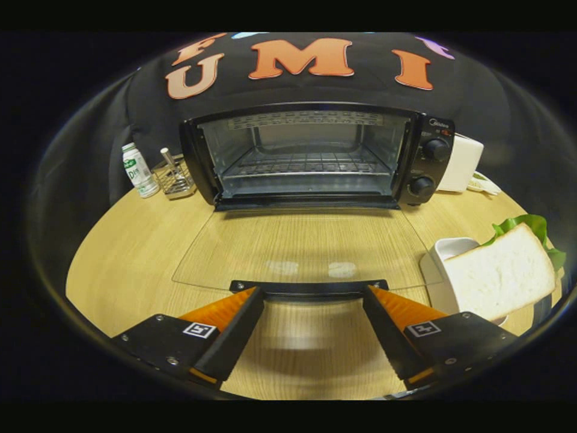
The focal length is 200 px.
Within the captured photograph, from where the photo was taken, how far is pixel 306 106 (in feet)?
0.675

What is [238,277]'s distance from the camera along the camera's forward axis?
9.12 inches

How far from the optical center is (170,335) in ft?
0.218

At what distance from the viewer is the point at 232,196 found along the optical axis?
0.319 m

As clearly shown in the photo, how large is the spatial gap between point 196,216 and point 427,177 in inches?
15.87

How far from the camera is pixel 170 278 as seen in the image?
236 mm

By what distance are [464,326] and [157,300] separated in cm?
32.2

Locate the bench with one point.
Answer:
(124, 258)

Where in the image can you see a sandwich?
(502,273)

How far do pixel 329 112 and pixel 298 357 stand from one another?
323mm

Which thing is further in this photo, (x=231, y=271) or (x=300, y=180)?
(x=300, y=180)

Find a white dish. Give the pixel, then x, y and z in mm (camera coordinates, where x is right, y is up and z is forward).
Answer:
(442,270), at (160, -65, 153)

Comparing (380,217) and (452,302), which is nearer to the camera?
(452,302)

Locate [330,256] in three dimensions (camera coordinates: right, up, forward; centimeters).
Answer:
(5.4, -6.0, 24.7)

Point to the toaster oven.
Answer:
[316,156]

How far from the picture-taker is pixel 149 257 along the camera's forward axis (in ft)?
0.902

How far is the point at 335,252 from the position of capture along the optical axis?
252 mm

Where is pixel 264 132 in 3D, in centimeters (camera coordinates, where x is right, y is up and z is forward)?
(-5.9, 21.9, 40.8)

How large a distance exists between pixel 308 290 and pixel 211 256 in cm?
15.2

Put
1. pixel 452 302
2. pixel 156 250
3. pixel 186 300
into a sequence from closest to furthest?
pixel 452 302 → pixel 186 300 → pixel 156 250

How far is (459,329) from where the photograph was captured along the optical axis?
5.1 cm

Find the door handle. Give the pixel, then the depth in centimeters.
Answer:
(309, 287), 19.5 centimeters
